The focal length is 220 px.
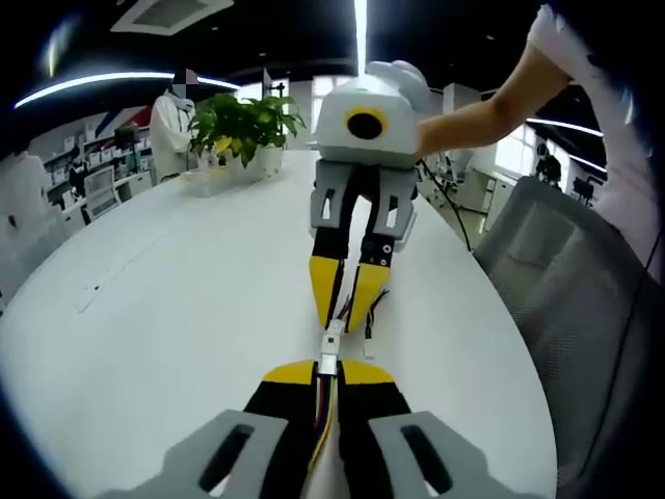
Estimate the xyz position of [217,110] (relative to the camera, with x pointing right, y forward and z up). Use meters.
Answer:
(-0.332, 0.475, 0.431)

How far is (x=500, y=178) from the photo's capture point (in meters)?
2.197

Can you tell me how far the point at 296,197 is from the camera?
0.516 metres

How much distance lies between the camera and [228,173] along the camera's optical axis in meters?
0.576

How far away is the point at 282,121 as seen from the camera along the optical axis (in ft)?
1.908

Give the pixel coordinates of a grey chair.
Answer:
(572, 301)

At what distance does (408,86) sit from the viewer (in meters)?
0.110

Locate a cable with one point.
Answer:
(324,416)

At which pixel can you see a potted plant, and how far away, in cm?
[241,130], 52.0 cm

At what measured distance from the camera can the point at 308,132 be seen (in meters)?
4.590

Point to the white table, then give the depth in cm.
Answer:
(157, 312), 18.3 cm

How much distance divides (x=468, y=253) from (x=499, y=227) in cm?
7.3

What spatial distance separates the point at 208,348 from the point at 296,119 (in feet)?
2.343

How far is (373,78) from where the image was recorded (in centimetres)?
11.6

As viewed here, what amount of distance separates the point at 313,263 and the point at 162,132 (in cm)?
143.3

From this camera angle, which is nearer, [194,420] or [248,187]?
[194,420]

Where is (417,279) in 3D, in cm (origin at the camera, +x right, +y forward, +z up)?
(10.8, 25.7, -2.7)

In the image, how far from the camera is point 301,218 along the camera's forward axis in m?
0.399

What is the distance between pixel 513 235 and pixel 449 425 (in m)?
0.296

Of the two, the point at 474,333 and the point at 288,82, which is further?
the point at 288,82

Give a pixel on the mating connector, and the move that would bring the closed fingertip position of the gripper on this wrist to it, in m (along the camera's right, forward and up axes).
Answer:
(333, 339), offset (0.004, 0.010, -0.002)

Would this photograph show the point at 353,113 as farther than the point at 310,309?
No
